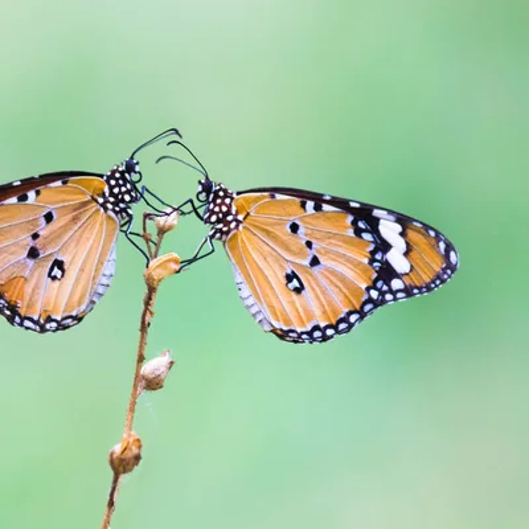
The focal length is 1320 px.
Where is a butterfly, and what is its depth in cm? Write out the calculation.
Location: (319, 255)
Opposite edges: (158, 160), (446, 279)
Size in the image = √((446 - 158)² + (279 - 160)²) = 312 px
Real size ≈ 5.3 cm
Depth = focal length · real size / size in the image = 1320 · 5.3 / 312 = 22.4 cm
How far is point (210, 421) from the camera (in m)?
0.323
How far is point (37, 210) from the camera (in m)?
0.221
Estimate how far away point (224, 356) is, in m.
0.330
